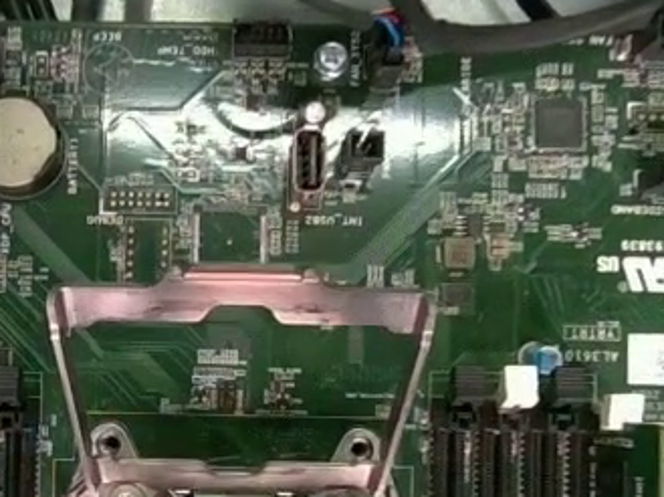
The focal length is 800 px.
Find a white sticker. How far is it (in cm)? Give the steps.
Pixel: (656, 356)
Edge pixels: (657, 334), (657, 384)
Apparent span = 384 - 334 = 50 px
True span ≈ 1.1 cm
Distance = focal length · true span / apparent span = 800 · 1.1 / 50 = 17.6 cm
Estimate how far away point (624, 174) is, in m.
0.179
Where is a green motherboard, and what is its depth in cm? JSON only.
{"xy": [604, 221], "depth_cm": 17.9}
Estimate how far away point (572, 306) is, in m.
0.179
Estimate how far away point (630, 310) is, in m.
0.178
